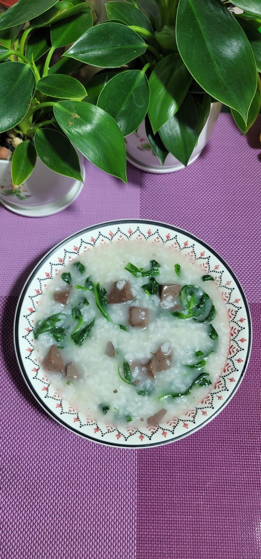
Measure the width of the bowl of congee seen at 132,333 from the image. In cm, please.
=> 20.8
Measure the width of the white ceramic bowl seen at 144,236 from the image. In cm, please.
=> 21.1
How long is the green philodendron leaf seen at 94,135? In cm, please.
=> 7.8
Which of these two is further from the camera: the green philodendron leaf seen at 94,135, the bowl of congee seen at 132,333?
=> bowl of congee
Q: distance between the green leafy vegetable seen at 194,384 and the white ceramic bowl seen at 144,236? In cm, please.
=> 14.7
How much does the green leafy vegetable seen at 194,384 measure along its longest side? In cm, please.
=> 4.9
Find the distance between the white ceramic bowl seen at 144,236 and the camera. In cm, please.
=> 48.5
